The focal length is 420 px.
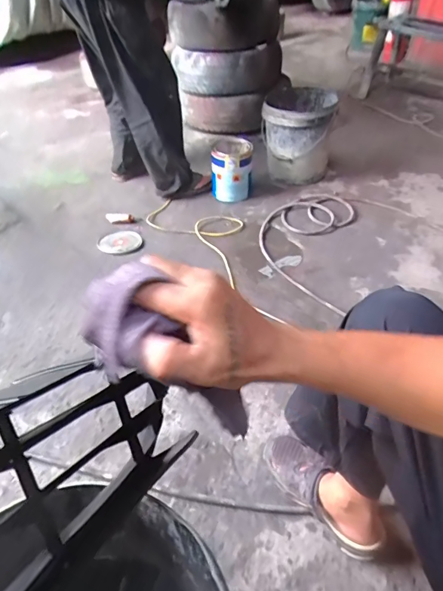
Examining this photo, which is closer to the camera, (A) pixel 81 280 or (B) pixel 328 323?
(B) pixel 328 323

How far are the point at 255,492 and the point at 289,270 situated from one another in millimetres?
715

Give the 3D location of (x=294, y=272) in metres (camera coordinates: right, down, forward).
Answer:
(0.232, -0.073, 1.343)

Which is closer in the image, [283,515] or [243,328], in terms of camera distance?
[243,328]

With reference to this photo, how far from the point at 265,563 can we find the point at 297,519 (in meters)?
0.102

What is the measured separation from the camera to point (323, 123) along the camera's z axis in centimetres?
152.8

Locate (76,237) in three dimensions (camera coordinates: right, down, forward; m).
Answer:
(-0.531, -0.213, 1.533)

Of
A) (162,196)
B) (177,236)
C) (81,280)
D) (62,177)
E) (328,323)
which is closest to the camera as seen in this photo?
(328,323)

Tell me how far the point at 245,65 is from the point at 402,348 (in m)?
1.981

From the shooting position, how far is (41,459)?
2.880ft

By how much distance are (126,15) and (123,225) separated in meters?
0.664

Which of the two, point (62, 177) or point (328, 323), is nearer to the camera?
point (328, 323)

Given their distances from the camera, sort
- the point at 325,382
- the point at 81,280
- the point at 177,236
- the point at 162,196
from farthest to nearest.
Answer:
the point at 162,196 → the point at 177,236 → the point at 81,280 → the point at 325,382

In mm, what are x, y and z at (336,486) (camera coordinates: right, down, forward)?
(192, 320, 701)

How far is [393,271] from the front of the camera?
1.340m

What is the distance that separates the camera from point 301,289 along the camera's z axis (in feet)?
4.237

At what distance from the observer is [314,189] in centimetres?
169.0

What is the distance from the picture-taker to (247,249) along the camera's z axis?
4.858ft

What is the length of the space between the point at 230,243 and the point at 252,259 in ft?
0.399

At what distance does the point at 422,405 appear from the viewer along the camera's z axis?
0.340 m

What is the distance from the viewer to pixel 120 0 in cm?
130.9

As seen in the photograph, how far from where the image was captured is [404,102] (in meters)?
2.193

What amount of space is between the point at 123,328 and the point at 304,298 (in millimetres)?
1016
